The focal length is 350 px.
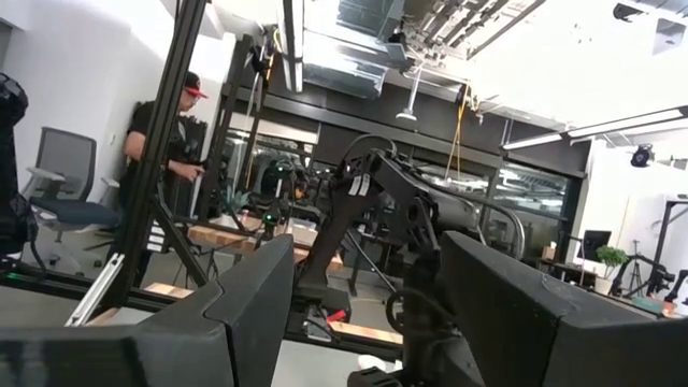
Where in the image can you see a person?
[144, 120]

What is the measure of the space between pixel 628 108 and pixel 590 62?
37.37 inches

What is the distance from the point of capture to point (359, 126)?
4.684m

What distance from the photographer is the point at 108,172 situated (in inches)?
126.81

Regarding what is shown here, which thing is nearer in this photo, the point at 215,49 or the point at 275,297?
the point at 275,297

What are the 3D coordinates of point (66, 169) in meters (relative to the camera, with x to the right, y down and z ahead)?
(-2.215, -0.166, 2.774)

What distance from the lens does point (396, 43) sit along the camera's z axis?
333.9cm

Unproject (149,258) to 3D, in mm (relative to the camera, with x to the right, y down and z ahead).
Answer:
(-991, 354, 1793)

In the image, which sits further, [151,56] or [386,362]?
[151,56]

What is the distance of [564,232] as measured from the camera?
4.773m

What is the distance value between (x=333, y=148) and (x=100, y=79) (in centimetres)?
259.9

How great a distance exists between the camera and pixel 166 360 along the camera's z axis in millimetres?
40

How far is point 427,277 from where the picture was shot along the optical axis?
0.357 meters

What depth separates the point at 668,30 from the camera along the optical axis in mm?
2487

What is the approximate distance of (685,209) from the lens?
3265 millimetres

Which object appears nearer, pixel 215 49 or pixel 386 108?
pixel 215 49

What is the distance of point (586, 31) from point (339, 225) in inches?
134.69

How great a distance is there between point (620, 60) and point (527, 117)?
1.404 metres
